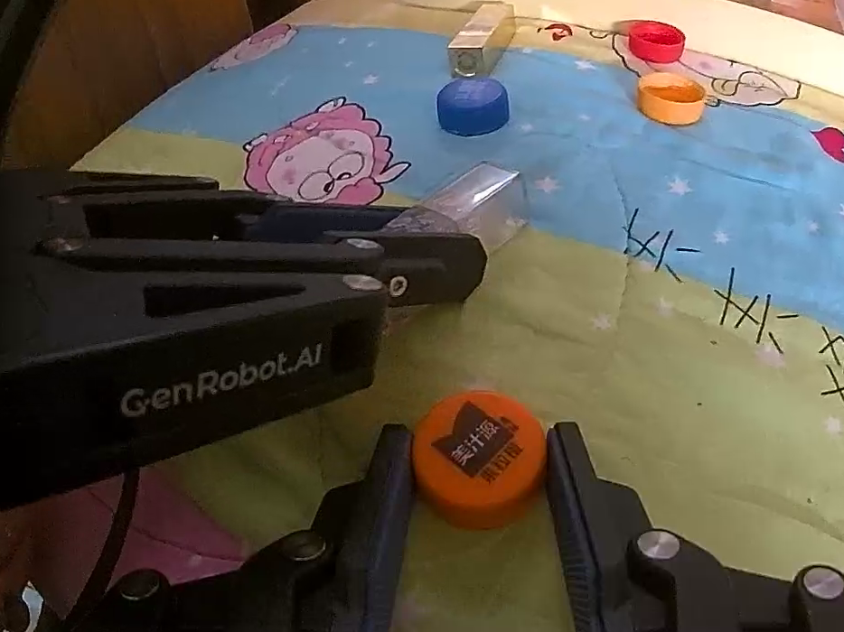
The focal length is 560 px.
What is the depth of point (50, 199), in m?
0.09
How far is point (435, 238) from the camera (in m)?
0.14
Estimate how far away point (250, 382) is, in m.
0.07
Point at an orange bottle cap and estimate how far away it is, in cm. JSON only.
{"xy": [481, 470], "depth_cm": 10.9}
